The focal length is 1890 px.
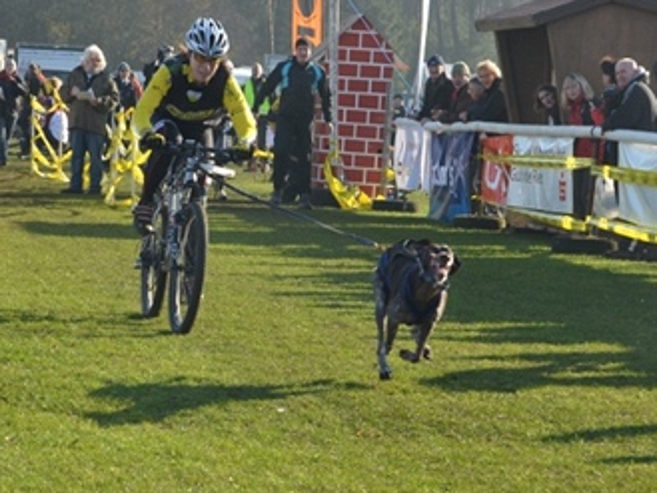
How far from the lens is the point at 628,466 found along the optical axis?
803 cm

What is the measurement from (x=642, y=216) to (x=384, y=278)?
8.09 metres

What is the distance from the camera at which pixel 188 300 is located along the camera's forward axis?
37.0 ft

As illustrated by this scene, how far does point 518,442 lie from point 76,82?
1774 cm

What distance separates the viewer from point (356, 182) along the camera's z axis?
85.5 ft

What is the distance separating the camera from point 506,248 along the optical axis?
19.4m

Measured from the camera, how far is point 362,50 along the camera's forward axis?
1021 inches

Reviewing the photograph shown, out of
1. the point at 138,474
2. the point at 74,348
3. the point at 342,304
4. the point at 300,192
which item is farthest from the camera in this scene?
the point at 300,192

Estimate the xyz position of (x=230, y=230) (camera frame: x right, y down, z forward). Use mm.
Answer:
(-1050, -171, 20227)

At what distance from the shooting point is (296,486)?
23.7 ft

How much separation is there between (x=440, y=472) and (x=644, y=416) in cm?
201

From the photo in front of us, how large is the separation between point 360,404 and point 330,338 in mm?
2414

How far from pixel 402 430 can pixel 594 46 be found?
607 inches

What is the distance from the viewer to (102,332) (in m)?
11.3

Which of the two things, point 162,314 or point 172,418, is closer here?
point 172,418

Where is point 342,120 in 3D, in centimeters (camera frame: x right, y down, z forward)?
(19, -173, 2592)

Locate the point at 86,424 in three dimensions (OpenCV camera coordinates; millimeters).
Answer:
(-1063, 782, 8269)

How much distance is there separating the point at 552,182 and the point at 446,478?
13.0m

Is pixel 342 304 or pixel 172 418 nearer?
pixel 172 418

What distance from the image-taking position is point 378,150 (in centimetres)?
2607

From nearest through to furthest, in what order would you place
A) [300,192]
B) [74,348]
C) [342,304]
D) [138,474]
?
[138,474] → [74,348] → [342,304] → [300,192]

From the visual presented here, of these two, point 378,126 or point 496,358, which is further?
point 378,126

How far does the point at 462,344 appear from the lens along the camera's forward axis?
38.3 feet
